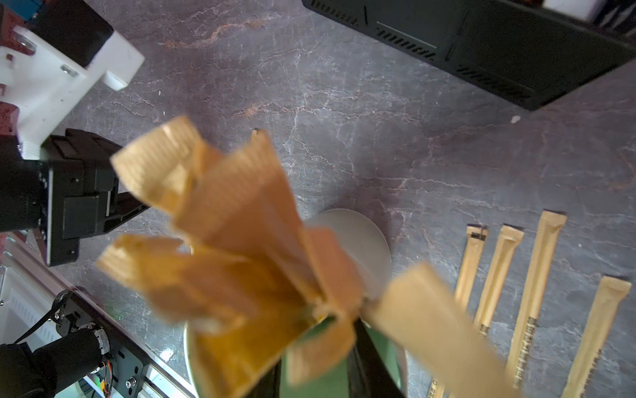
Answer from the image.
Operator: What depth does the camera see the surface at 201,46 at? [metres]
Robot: ~0.300 m
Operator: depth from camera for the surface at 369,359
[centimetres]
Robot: ~6.7 cm
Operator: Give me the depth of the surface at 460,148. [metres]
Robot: ~0.213 m
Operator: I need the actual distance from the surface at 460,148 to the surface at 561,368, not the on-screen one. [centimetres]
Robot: ~19.6 cm
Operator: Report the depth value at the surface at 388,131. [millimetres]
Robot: ~232 mm
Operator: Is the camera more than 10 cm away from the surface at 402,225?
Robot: yes
